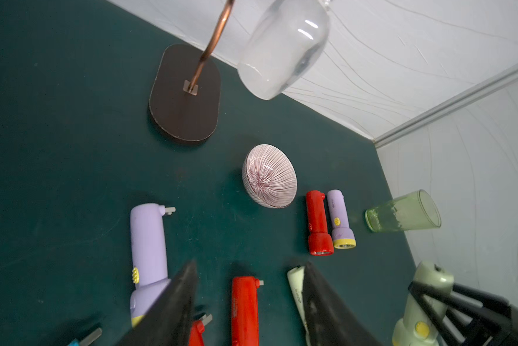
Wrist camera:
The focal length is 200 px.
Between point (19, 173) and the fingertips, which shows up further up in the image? In the image, point (19, 173) appears further up.
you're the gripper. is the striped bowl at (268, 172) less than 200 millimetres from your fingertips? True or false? false
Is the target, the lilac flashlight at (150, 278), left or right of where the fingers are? It's left for the lilac flashlight at (150, 278).
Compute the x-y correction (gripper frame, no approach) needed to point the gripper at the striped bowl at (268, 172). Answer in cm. To center the striped bowl at (268, 172) on the tool axis, the gripper moves 3.5 centimetres to the right and 10.5 centimetres down.
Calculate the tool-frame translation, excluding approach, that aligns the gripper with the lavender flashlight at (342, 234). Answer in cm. The gripper should go 19.6 centimetres to the right and 22.7 centimetres down.
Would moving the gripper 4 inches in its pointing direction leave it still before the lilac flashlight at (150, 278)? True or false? false
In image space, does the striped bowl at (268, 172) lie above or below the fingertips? In the photo, the striped bowl at (268, 172) is above the fingertips.
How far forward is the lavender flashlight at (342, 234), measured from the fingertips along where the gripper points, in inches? 9.7 inches along the approach axis.
